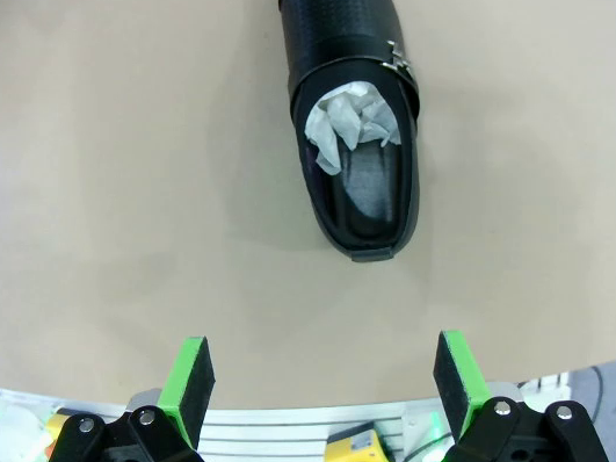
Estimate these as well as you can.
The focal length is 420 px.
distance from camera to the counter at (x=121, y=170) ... 14.2 inches
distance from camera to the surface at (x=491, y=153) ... 12.4 inches
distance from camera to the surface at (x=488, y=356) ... 13.9 inches
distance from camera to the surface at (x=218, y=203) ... 14.0 inches
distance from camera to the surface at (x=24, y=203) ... 15.2 inches
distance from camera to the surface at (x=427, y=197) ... 13.0 inches
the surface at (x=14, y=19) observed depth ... 13.5 inches
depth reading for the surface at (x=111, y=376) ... 16.4 inches
